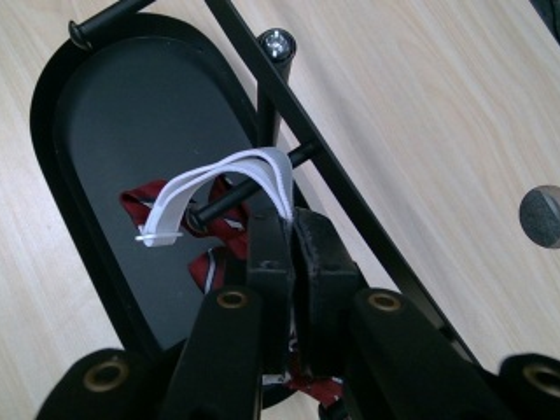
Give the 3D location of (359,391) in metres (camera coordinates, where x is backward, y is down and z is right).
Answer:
(-0.067, 0.031, 0.014)

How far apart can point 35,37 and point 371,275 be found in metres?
0.330

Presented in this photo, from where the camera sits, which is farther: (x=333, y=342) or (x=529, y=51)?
(x=529, y=51)

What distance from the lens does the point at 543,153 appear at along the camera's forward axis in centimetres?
31.5

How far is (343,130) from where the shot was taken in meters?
0.303

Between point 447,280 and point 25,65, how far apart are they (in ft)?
1.225

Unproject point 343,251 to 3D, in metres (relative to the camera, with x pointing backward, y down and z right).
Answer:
(-0.083, 0.009, 0.014)

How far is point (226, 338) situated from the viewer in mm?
60

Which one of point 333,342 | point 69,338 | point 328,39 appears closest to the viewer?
point 333,342

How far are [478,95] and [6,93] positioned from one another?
0.380m

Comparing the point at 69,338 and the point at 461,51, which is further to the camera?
the point at 461,51

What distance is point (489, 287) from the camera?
0.298 m

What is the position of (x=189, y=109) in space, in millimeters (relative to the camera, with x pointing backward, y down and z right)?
(-293, -79, -71)

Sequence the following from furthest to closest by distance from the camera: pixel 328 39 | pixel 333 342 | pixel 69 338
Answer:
1. pixel 328 39
2. pixel 69 338
3. pixel 333 342

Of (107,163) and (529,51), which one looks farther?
(529,51)

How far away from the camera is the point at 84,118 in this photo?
287 mm

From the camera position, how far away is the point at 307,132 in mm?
104

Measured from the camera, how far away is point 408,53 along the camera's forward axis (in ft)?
1.032

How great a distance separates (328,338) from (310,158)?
5.1 centimetres

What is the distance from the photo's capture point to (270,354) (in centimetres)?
7.7

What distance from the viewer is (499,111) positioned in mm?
316

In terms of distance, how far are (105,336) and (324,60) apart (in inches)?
10.72

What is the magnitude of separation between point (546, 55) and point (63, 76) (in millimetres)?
388
